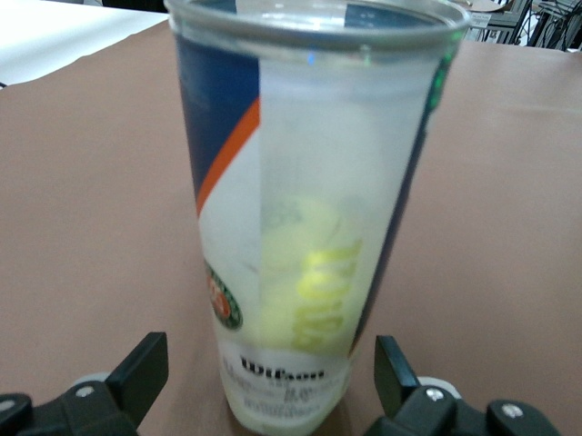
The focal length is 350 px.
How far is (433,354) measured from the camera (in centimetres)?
24.5

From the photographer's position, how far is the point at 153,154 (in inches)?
16.80

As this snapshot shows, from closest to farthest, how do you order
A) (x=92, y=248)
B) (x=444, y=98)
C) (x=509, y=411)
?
1. (x=509, y=411)
2. (x=92, y=248)
3. (x=444, y=98)

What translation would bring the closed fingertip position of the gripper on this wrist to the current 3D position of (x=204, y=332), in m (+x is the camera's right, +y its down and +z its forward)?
(-0.053, 0.016, 0.083)

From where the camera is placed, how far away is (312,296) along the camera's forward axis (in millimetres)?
110

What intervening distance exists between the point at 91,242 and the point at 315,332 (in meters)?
0.262

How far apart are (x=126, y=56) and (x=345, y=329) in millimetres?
789

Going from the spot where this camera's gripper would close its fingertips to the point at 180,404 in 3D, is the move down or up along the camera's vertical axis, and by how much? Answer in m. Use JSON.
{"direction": "down", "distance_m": 0.047}

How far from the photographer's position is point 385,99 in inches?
3.02

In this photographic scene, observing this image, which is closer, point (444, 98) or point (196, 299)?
point (196, 299)

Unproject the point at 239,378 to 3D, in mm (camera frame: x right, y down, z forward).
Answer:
(-24, 69, 154)

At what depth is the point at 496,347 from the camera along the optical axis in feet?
0.828

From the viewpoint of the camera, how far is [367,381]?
0.745 feet

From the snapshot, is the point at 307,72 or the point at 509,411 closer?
the point at 307,72

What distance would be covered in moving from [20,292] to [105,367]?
0.103 meters

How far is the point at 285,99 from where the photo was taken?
0.239 ft

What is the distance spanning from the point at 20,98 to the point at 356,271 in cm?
63.5

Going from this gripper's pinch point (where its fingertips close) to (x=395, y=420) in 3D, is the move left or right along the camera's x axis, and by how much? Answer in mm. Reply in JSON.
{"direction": "right", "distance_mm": 36}

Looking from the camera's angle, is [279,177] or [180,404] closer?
[279,177]

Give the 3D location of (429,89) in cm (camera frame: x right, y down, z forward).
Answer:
(3.3, -3.2, 8.5)

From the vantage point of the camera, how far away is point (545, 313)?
0.278m

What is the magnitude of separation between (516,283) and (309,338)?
25.7cm

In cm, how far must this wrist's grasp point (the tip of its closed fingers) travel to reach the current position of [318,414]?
4.1

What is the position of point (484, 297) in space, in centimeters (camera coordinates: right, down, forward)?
(15.6, 6.2, 28.7)

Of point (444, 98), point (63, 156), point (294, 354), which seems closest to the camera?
point (294, 354)

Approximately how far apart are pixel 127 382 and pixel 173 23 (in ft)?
0.357

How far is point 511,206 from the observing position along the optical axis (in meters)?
0.390
